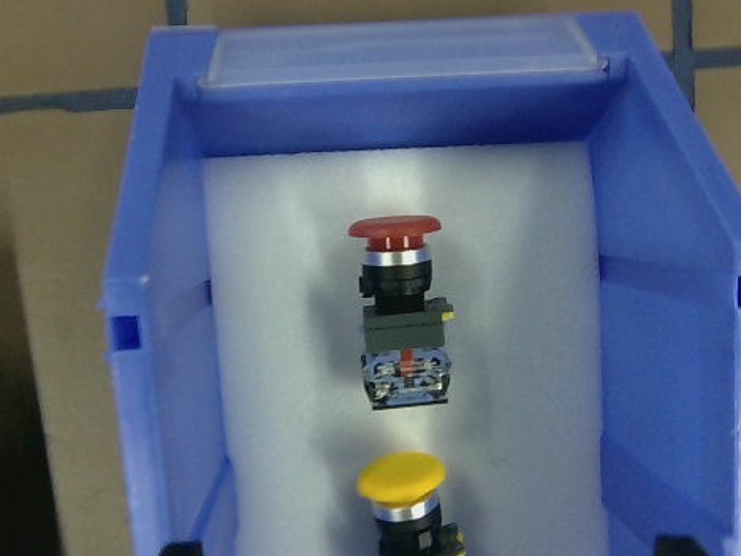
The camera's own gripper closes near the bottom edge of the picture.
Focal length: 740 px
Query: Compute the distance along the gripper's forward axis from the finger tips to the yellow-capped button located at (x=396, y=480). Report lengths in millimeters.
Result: 150 mm
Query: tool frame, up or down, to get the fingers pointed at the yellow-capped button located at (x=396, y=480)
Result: down
